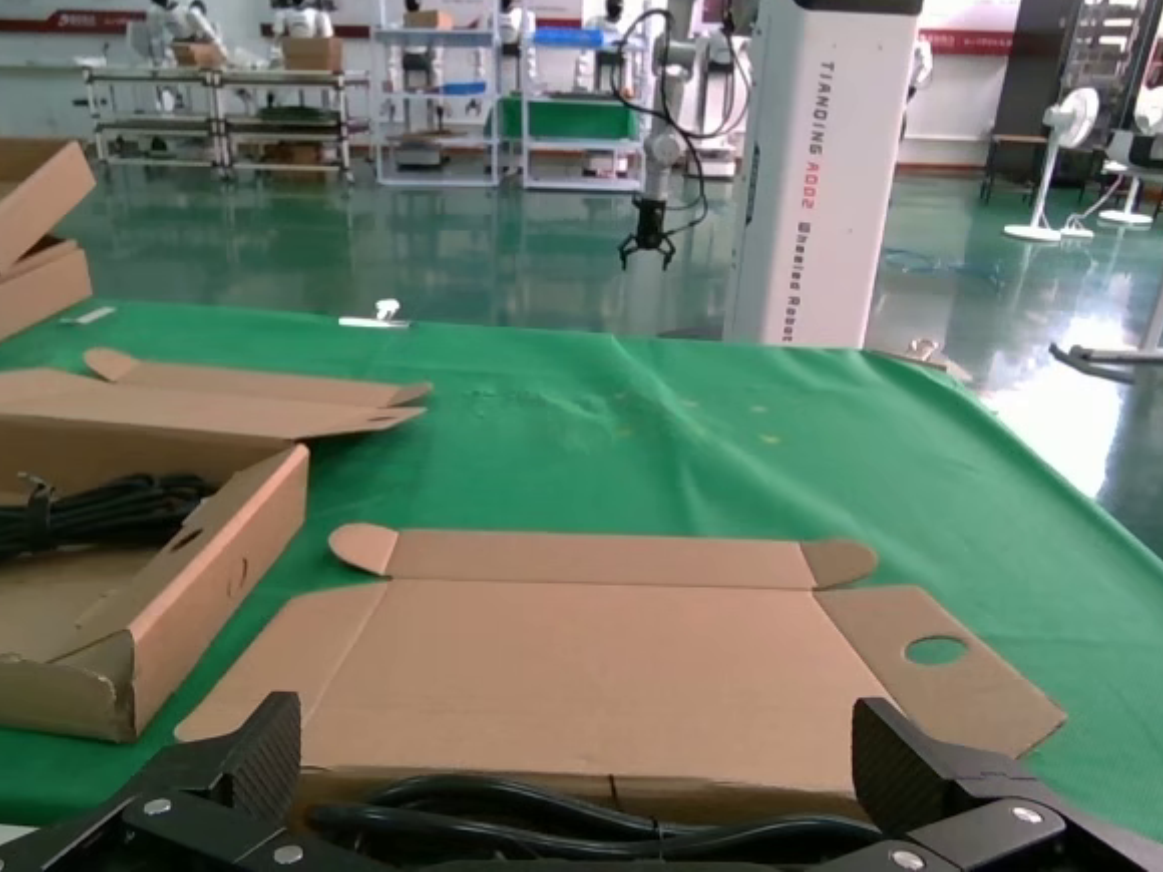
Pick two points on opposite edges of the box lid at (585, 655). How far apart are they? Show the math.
True span ≈ 33.5 cm
Edges: (256, 639), (1027, 677)
Span in pixels = sqrt((1027 - 256)^2 + (677 - 639)^2) = 772 px
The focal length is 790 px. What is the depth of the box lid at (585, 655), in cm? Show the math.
Distance = focal length * true span / span in pixels = 790 * 33.5 / 772 = 34.3 cm
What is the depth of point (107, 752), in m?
0.301
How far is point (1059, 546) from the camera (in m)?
0.466
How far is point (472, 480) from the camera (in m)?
0.509
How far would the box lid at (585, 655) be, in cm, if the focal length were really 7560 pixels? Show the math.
Distance = focal length * true span / span in pixels = 7560 * 33.5 / 772 = 328.1 cm
